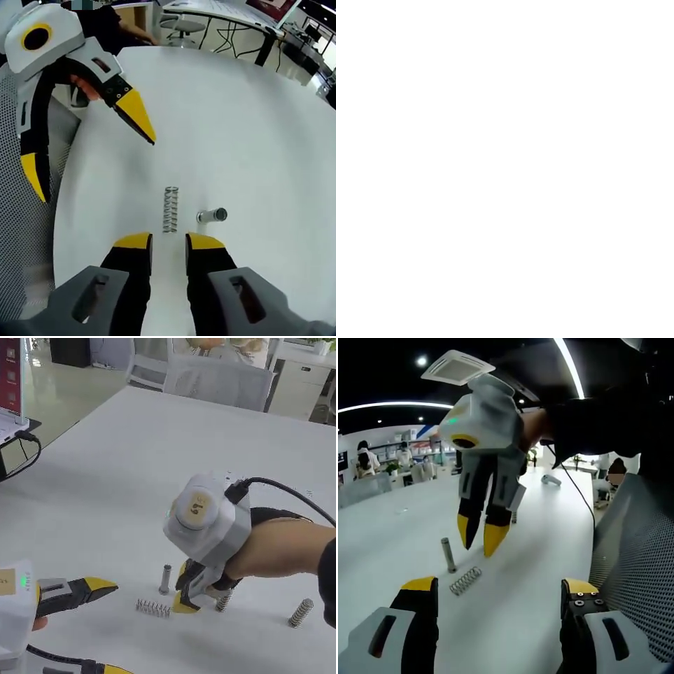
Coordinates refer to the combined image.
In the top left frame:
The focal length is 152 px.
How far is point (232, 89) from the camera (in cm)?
25.4
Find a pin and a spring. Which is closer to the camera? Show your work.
Pin: pixel (213, 214), depth ≈ 11.8 cm
Spring: pixel (172, 208), depth ≈ 17.0 cm
Compare the depths: 11.8 < 17.0
Closer to the camera: pin
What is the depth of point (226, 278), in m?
0.049
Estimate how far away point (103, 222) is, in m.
0.162
